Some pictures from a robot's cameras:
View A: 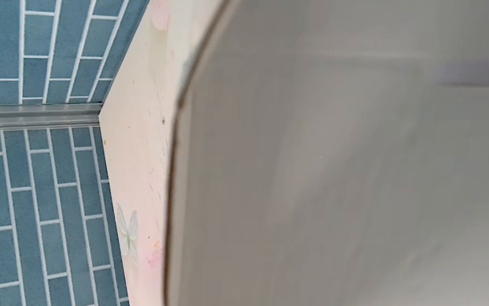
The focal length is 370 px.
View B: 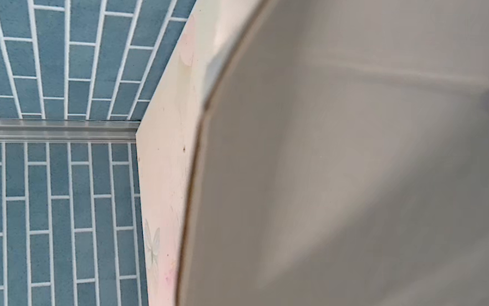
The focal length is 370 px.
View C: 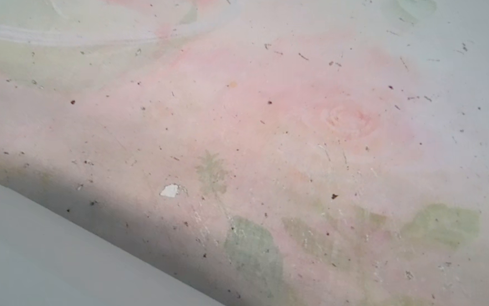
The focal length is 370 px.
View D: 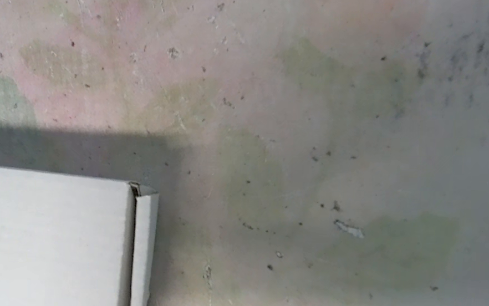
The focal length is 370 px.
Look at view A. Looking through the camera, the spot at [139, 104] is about 19.3 inches away.
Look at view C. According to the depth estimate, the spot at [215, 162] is 10.4 inches from the camera.
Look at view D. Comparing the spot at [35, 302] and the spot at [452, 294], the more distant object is the spot at [452, 294].
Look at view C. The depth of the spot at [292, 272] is 8.8 inches.
